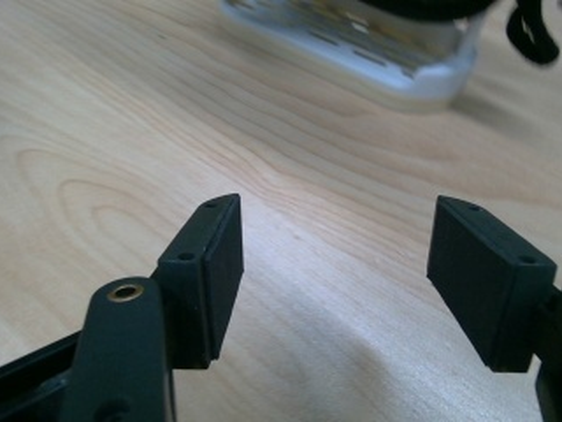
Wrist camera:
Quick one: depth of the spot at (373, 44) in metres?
0.222 m
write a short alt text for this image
an open black gripper above a wood-grain surface near a white slotted object.
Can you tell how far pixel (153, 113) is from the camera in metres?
0.195 m
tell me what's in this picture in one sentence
two black gripper fingers are open over a light wood-grain surface, with a white slotted object and something black partly visible at the top.
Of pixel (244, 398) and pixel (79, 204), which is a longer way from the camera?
pixel (79, 204)
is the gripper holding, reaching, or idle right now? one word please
idle
